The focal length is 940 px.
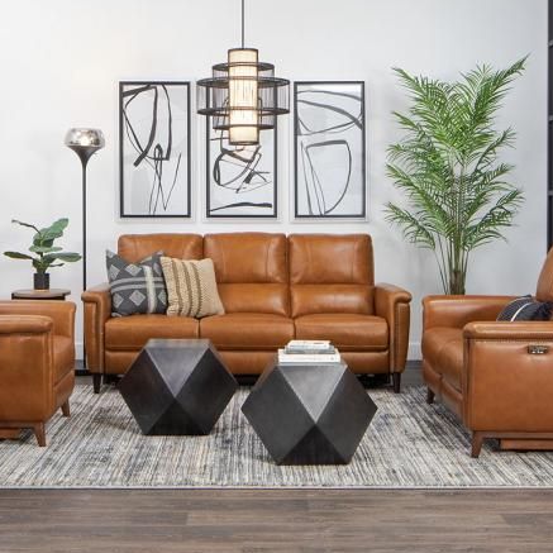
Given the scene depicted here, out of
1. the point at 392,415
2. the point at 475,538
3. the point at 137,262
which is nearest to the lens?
the point at 475,538

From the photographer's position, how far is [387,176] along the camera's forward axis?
6.97 metres

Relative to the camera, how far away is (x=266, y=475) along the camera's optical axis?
13.3 ft

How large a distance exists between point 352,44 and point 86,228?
7.84ft

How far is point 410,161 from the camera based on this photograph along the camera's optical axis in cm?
695

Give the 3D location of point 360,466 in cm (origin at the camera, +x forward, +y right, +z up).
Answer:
(422, 37, -84)

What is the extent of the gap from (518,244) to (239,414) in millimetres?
2895

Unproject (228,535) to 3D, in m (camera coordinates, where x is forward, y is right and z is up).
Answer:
(3.37, -0.17, -0.91)

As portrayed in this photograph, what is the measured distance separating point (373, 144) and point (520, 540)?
4.10 meters

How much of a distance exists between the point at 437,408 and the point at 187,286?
5.69 feet

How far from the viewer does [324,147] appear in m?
6.94

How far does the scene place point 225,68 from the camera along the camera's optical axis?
4992 millimetres

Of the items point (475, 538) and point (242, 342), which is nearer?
point (475, 538)

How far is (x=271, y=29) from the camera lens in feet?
22.6

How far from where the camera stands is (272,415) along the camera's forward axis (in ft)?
13.8

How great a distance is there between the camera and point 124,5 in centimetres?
685

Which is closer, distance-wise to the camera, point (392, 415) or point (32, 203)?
point (392, 415)

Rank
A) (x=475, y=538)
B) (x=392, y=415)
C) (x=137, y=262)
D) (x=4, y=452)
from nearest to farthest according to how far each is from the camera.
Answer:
(x=475, y=538) → (x=4, y=452) → (x=392, y=415) → (x=137, y=262)

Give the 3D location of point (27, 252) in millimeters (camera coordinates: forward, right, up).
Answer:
(6913, -1837, 177)

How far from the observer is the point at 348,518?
11.7 ft

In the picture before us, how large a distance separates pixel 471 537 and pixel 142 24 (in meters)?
4.76

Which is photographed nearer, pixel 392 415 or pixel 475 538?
pixel 475 538

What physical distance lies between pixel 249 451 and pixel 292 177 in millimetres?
2951
